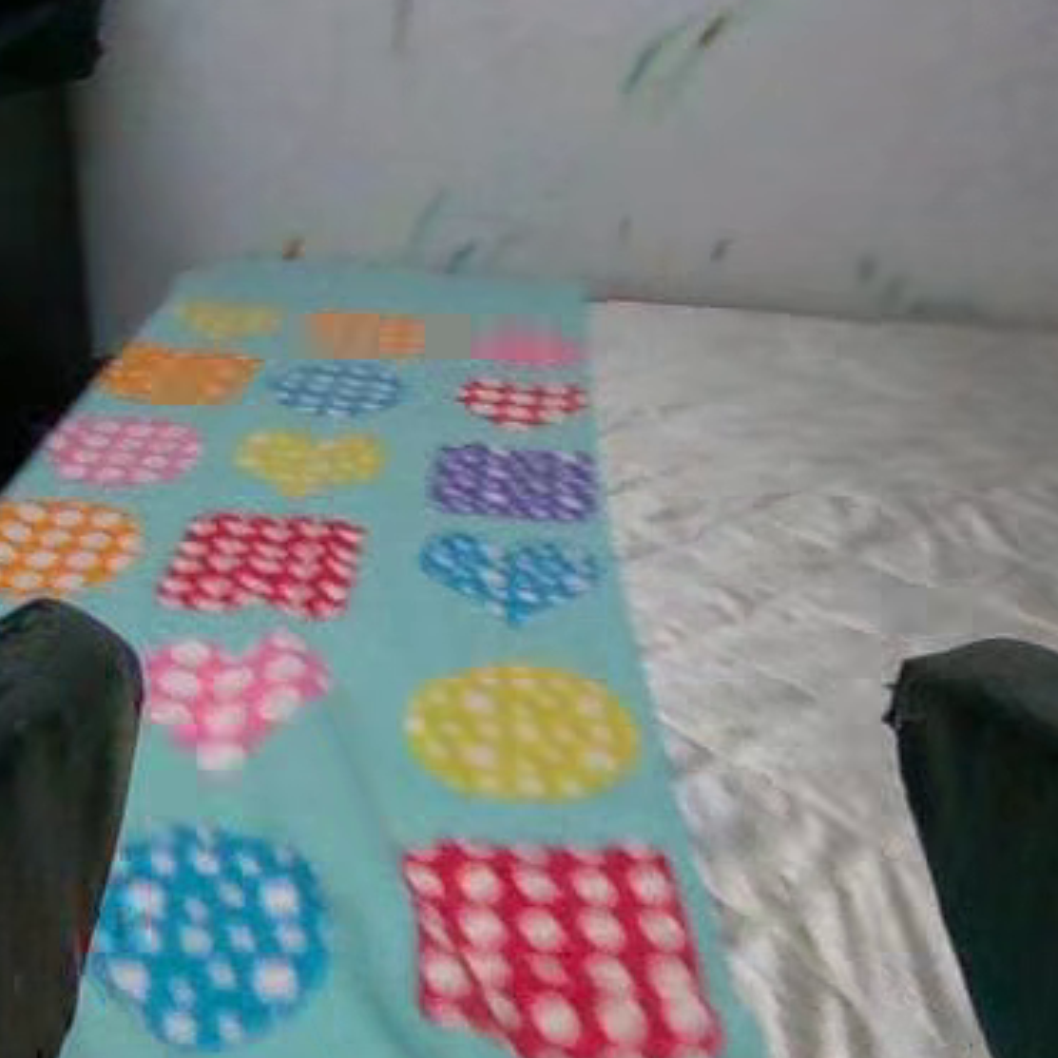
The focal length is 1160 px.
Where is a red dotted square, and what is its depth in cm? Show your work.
Position in the image: (554, 948)
Opposite edges: (420, 958), (697, 958)
Size in the image = 697 - 420 = 277 px
Actual size ≈ 12.3 cm
Depth = focal length * actual size / size in the image = 1160 * 12.3 / 277 = 51.5 cm
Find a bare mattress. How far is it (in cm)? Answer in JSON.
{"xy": [845, 497], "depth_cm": 95.2}
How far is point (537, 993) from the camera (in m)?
0.491
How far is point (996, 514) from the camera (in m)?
0.938
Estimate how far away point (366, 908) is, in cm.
52.4
